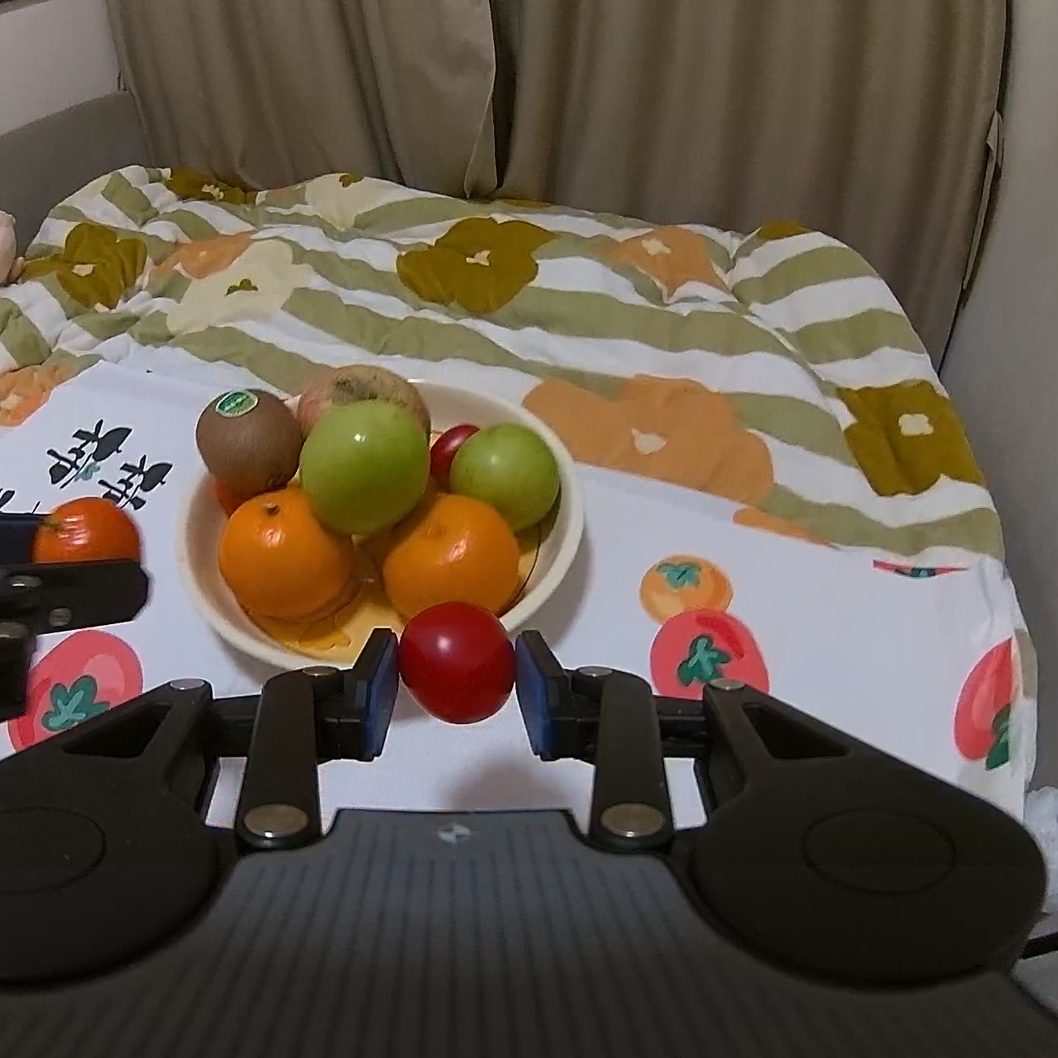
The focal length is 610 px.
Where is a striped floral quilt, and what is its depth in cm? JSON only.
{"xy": [524, 269], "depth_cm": 85.0}
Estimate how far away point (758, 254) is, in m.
0.92
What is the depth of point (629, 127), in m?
1.03
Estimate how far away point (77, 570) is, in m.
0.13
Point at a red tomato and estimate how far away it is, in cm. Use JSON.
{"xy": [457, 662], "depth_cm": 13.4}
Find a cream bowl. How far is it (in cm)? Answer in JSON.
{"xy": [566, 521], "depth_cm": 27.8}
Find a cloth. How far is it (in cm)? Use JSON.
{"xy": [808, 587], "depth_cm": 27.8}
